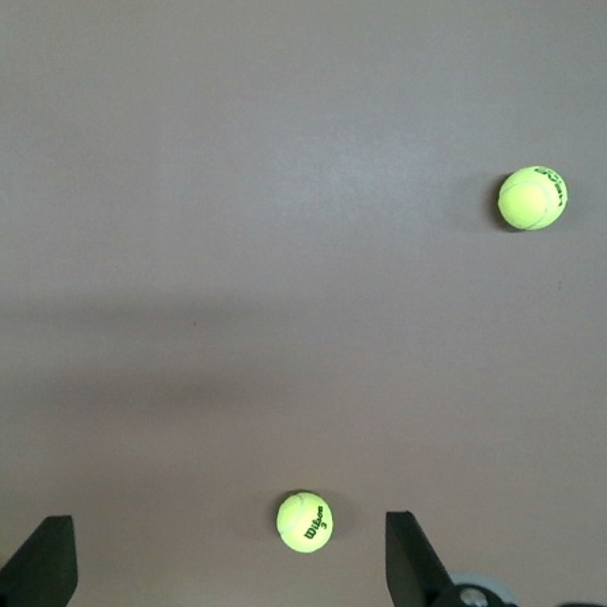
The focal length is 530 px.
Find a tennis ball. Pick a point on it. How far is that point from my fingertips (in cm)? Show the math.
Where the fingertips would meet: pixel (231, 520), depth ≈ 16.4 cm
Tennis ball: pixel (532, 196), depth ≈ 54.7 cm
Forward = object depth - fingertip depth = 54.7 - 16.4 = 38.3 cm
Right of the fingertips ≈ 29.0 cm
Down from the fingertips ≈ -19.8 cm
Total distance = sqrt(forward^2 + right^2 + down^2) = sqrt(38.3^2 + 29.0^2 + (-19.8)^2) = 52.0 cm
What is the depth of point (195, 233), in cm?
61.3
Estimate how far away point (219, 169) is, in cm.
59.8
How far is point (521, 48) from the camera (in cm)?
56.5
